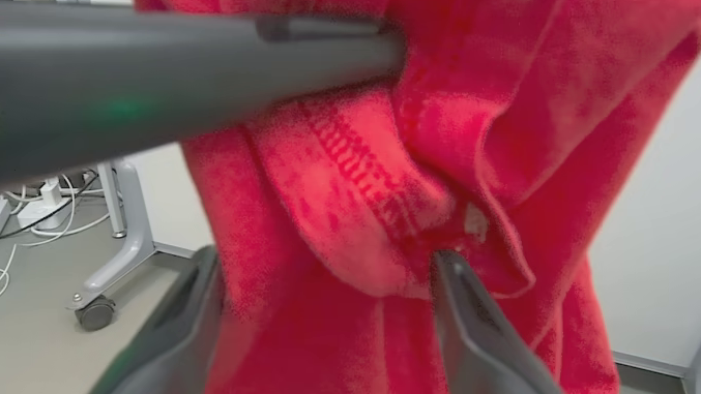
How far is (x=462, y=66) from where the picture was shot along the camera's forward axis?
0.265ft

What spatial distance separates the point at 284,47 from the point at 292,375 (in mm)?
65

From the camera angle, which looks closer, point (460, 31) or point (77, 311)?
point (460, 31)

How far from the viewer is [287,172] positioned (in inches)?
3.17

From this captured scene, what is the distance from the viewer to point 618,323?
71.3 cm

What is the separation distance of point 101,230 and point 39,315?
11.97 inches

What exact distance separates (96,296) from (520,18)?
933 mm

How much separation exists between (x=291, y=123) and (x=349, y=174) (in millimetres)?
12

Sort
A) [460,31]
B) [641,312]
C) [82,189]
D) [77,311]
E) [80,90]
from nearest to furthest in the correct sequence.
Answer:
[80,90] < [460,31] < [641,312] < [77,311] < [82,189]

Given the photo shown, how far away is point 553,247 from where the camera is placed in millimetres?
98

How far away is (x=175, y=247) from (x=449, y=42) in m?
0.958

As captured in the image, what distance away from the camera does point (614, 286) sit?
0.694 m

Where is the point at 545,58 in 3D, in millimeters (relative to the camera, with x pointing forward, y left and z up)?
(79, -29, 21)

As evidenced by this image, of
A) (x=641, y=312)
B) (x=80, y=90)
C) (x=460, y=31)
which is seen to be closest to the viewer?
(x=80, y=90)

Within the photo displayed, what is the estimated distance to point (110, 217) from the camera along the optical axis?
1.215 meters

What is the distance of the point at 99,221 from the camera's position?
1197mm

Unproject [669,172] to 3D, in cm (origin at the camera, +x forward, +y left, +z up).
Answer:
(60.6, -37.6, 2.9)

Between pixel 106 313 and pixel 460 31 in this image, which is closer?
pixel 460 31

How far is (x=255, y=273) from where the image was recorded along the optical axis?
8.9cm

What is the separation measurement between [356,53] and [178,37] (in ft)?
0.086

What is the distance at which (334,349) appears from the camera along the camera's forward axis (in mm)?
100

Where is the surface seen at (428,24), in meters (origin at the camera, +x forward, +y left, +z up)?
(0.080, -0.012, 0.026)

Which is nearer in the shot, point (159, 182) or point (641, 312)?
point (641, 312)
